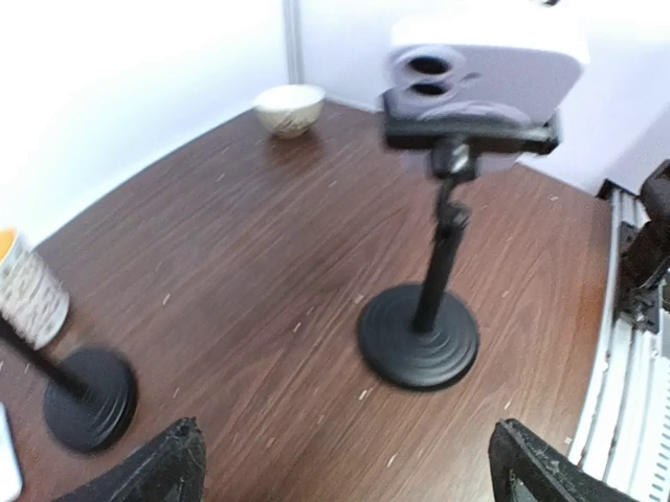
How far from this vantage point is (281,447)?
25.0 centimetres

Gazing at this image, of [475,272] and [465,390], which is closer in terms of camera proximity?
[465,390]

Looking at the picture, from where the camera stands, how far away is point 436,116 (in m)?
0.147

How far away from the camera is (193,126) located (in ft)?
2.005

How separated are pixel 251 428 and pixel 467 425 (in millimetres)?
178

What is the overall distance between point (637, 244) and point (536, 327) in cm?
20.3

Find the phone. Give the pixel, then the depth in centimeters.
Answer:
(484, 68), 10.6 centimeters

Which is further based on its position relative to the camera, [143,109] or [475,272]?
[143,109]

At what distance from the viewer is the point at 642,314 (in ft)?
1.001

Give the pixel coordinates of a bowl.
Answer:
[290,108]

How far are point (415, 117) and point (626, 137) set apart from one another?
0.539 m

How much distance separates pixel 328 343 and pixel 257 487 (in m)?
0.143

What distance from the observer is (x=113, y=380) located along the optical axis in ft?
0.876

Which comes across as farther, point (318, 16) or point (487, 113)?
point (318, 16)

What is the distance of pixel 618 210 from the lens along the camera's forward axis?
450 millimetres

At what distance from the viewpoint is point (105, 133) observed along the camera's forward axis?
1.533 feet

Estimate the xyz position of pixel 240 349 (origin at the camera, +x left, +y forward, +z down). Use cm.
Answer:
(9.6, 31.1, 8.2)

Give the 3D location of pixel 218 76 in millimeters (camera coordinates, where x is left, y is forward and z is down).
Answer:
(249, 602, -366)

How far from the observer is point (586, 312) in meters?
0.328
